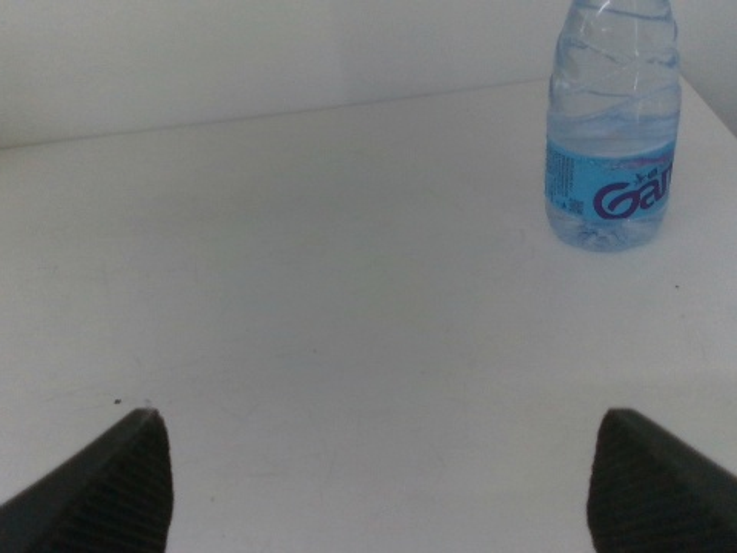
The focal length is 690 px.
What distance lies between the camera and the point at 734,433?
29.4cm

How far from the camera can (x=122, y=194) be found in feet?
1.71

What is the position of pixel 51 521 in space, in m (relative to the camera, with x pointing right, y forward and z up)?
(-0.036, 0.079, -0.028)

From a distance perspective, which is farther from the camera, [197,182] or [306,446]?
[197,182]

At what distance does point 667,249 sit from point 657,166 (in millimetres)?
60

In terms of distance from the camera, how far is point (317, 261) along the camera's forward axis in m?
0.42

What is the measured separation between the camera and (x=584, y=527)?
0.27 metres

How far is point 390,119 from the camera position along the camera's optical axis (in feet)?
1.88

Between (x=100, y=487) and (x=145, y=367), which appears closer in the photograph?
(x=100, y=487)

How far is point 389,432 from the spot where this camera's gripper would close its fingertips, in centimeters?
20.0

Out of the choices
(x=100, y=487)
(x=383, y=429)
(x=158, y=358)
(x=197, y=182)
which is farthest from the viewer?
(x=197, y=182)

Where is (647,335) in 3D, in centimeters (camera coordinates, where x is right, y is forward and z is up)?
(13.6, 34.5, -2.9)

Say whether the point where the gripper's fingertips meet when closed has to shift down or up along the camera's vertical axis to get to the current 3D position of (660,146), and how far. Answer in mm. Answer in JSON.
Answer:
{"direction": "up", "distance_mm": 96}

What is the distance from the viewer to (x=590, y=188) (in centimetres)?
36.5

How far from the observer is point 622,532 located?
0.11 meters

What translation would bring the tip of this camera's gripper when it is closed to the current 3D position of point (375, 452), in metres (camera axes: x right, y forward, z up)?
(0.001, 0.188, -0.046)

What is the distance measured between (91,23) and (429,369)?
43.2 cm

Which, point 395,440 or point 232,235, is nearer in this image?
point 395,440

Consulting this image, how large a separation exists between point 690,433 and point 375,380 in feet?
0.46

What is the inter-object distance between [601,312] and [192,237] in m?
0.26

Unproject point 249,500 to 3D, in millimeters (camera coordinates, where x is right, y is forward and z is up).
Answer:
(-51, 294, -95)

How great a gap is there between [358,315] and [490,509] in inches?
5.31

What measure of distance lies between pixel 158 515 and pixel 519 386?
242 millimetres

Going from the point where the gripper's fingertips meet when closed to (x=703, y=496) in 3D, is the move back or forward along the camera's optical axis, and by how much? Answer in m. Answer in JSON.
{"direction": "back", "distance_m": 0.031}

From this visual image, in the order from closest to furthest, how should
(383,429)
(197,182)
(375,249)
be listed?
(383,429), (375,249), (197,182)

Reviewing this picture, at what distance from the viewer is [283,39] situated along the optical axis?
577mm

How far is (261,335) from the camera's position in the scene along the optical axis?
37.7cm
